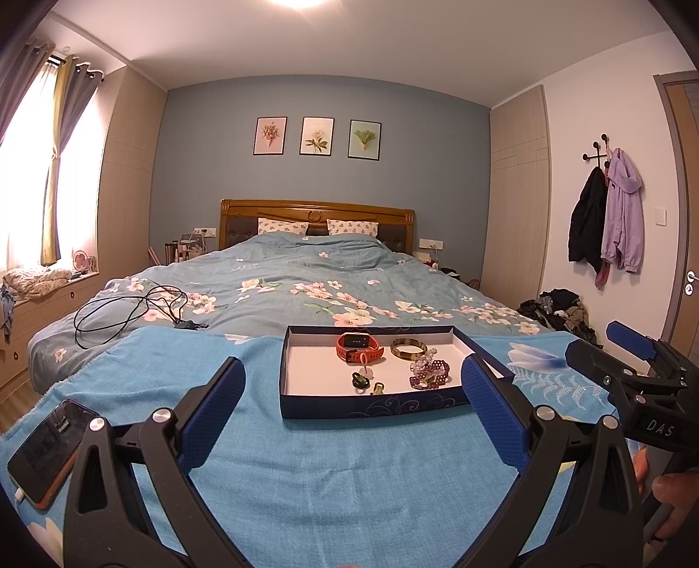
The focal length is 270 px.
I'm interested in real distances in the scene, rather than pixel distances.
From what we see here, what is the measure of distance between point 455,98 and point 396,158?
1.065 metres

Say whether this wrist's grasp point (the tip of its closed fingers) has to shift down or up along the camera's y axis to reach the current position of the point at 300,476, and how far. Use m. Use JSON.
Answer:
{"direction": "down", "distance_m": 0.127}

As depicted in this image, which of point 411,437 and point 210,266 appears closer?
point 411,437

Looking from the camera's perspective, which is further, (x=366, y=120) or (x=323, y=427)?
(x=366, y=120)

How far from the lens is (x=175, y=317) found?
26.94 inches

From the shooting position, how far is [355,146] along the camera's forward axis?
2312 millimetres

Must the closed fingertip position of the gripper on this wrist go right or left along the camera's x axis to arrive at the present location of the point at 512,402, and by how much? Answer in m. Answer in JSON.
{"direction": "right", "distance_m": 0.052}

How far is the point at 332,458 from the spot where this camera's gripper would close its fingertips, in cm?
14.6

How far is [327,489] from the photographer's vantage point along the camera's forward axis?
0.169m

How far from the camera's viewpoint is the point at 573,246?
1333mm

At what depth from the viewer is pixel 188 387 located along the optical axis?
0.251 m

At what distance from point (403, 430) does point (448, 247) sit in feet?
8.485

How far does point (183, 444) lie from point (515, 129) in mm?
2910

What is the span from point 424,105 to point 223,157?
207.9 centimetres

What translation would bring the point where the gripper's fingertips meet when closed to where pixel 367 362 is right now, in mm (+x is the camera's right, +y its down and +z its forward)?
(22, 85, 256)

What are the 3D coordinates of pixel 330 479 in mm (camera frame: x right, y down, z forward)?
(-19, 165, 180)

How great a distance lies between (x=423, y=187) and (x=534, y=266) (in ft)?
4.211

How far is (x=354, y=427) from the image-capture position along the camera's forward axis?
25.0 cm

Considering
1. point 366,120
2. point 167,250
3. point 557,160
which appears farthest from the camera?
point 366,120

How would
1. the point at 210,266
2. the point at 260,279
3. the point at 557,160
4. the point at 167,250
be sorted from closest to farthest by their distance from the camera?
1. the point at 260,279
2. the point at 210,266
3. the point at 557,160
4. the point at 167,250

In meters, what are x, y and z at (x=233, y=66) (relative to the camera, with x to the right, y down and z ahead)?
(-1.143, -2.065, 1.762)

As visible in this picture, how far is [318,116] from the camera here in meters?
2.214

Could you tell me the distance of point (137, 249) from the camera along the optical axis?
2082mm

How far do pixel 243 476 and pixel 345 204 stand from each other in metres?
2.369

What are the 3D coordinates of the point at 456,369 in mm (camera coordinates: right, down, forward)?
(159, 135, 376)

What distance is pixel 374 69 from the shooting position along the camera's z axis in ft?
6.419

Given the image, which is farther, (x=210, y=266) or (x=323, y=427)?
(x=210, y=266)
